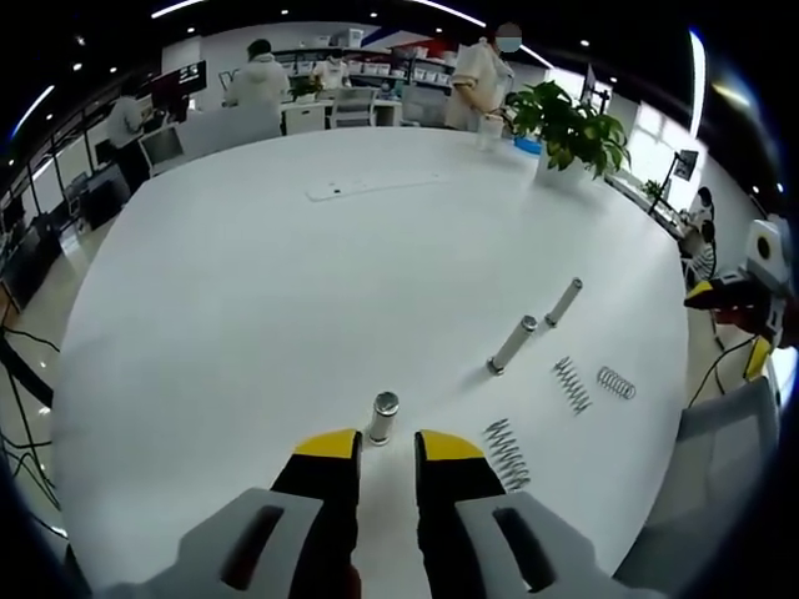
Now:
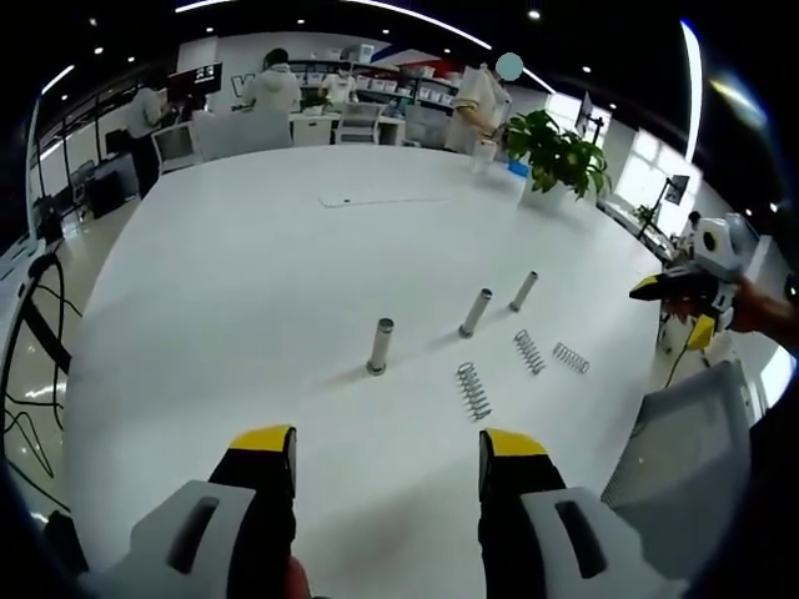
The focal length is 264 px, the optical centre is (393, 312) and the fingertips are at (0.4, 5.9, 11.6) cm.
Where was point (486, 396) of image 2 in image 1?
[523, 460]
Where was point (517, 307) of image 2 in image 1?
[554, 321]
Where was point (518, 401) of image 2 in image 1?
[560, 451]
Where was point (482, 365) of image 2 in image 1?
[518, 409]
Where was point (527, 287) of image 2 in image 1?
[569, 298]
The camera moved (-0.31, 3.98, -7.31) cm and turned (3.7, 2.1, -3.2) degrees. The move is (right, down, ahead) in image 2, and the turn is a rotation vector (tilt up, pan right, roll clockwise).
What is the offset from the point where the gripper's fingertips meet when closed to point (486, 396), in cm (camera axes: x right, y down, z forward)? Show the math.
Match in image 1: (523, 460)
Lens distortion: too large to triangulate
Depth by eye ≈ 22.5 cm
Right of the camera ≈ 8.7 cm
Down from the camera ≈ 7.8 cm
From the fingertips = (right, down, depth) - fingertips = (8.7, 7.8, 22.5) - (0.4, 5.9, 11.6) = (8.3, 1.9, 10.9) cm
If I closed now, would that point be between the fingertips? no
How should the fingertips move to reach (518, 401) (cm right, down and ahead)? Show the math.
Match in image 1: (560, 451)
Lens distortion: too large to triangulate
Depth by eye ≈ 22.4 cm
Right of the camera ≈ 12.1 cm
Down from the camera ≈ 8.6 cm
From the fingertips = (right, down, depth) - fingertips = (12.1, 8.6, 22.4) - (0.4, 5.9, 11.6) = (11.7, 2.7, 10.8) cm
If I closed now, would that point be between the fingertips? no
